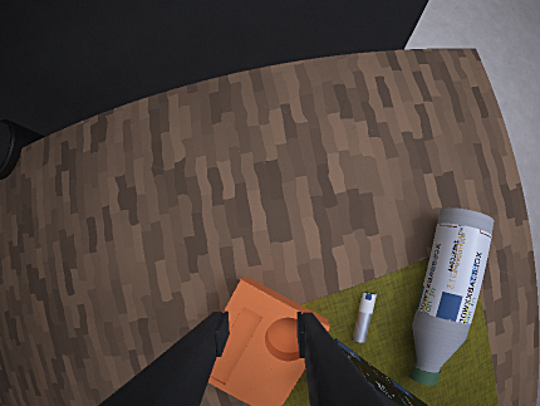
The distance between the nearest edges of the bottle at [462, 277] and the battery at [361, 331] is 4.2cm.
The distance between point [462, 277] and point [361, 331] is 11.0cm.
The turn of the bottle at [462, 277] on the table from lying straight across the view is 75 deg.
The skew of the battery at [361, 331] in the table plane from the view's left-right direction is 78 deg.
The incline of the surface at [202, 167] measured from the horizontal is 0 deg.
